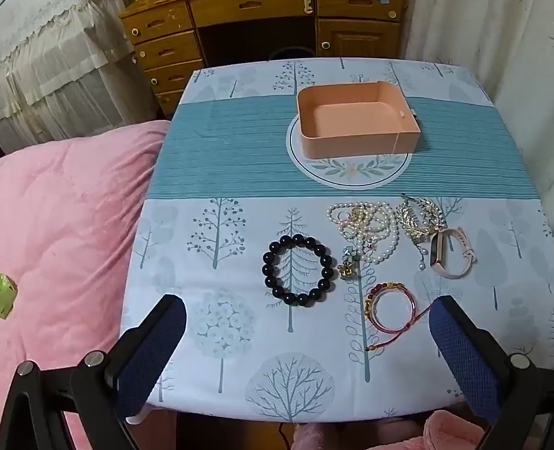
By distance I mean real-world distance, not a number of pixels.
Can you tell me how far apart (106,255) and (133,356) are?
0.591 meters

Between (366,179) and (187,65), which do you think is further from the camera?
(187,65)

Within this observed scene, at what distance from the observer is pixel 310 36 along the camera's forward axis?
1169mm

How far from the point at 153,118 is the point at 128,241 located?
109.8 centimetres

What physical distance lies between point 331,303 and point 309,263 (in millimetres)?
57

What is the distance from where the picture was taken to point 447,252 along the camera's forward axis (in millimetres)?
330

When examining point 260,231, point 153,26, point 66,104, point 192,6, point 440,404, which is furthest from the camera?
point 66,104

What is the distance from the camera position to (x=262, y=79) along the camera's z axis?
539 millimetres

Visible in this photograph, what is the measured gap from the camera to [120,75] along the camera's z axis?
3.637 feet

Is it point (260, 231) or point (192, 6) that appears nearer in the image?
point (260, 231)

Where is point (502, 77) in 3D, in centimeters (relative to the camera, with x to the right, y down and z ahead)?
(47.7, -31.8, 41.8)

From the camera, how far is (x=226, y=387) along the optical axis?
298 mm

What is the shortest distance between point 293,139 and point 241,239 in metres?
0.184

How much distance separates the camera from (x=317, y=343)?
309 millimetres

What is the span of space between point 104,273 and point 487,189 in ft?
2.425

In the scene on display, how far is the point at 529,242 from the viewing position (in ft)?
1.016

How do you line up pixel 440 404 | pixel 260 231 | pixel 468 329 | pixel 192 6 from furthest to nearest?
pixel 192 6 > pixel 260 231 > pixel 440 404 > pixel 468 329

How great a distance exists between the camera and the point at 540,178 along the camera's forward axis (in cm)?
35.0

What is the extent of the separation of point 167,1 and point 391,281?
4.028 feet

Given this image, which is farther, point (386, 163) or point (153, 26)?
point (153, 26)

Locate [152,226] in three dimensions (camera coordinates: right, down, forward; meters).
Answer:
(-0.190, 0.003, 0.411)

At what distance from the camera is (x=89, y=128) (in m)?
1.333

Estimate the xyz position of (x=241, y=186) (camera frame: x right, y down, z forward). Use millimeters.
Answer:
(-53, -56, 420)
